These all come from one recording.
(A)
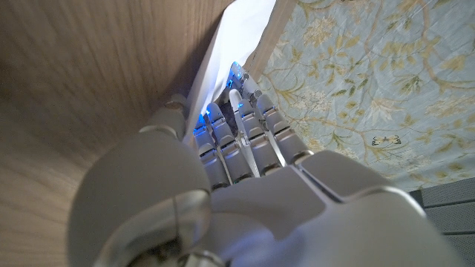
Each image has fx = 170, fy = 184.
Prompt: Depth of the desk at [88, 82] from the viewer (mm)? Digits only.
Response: 74

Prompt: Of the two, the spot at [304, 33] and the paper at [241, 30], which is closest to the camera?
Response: paper at [241, 30]

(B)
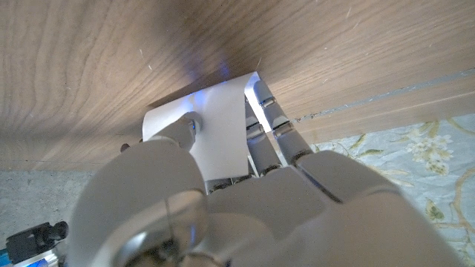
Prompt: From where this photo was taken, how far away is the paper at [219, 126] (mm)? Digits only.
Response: 125

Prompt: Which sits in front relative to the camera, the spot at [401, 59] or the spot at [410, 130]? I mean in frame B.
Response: spot at [401, 59]

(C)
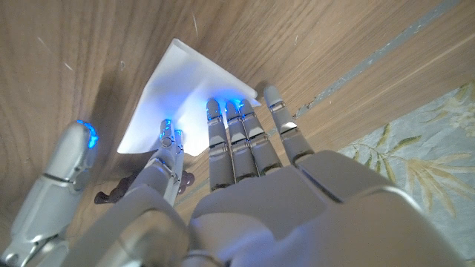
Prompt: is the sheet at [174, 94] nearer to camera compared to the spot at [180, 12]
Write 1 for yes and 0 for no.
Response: 0

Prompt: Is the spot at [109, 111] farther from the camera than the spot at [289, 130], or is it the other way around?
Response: spot at [109, 111]

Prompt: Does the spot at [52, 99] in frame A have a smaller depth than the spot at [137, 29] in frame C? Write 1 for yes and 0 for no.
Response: 1

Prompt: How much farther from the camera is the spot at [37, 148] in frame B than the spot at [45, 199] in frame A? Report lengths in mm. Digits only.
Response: 242

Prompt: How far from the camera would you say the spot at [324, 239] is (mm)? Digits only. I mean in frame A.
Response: 49

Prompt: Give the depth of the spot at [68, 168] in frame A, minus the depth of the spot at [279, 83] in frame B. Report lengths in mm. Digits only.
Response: -90

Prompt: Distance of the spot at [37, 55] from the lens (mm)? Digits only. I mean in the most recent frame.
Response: 109

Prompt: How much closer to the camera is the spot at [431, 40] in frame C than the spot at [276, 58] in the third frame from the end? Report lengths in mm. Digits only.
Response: 424

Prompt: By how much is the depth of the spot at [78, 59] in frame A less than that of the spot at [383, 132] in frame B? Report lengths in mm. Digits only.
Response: 351

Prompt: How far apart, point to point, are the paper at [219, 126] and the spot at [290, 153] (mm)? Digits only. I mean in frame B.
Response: 54

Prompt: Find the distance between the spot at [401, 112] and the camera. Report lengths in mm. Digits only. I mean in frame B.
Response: 301

